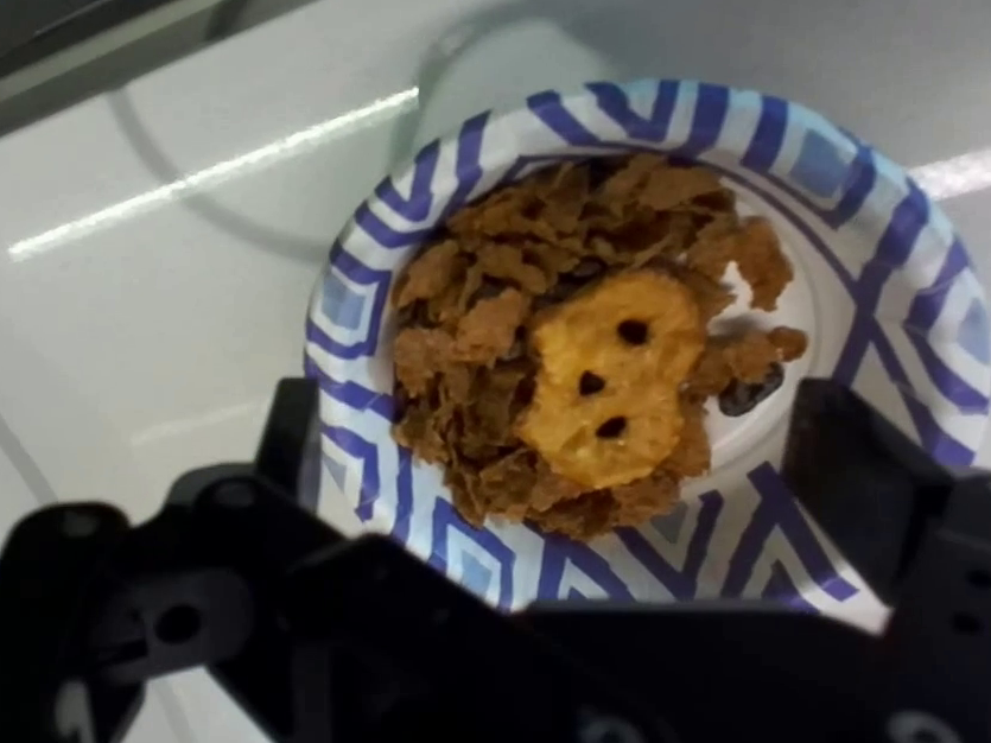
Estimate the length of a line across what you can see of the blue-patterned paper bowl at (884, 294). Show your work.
True size ≈ 14.3 cm
Opposite edges: (305, 345), (987, 343)
Size in the image = √((987 − 305)² + (345 − 343)²) = 682 px
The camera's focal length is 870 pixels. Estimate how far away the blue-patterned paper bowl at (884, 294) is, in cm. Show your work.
Distance = focal length × true size / size in the image = 870 × 14.3 / 682 = 18.2 cm
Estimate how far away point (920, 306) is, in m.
0.174
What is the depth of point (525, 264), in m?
0.204
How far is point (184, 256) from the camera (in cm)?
24.9
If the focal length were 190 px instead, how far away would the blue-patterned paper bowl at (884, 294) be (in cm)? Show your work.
Distance = focal length × true size / size in the image = 190 × 14.3 / 682 = 4.0 cm
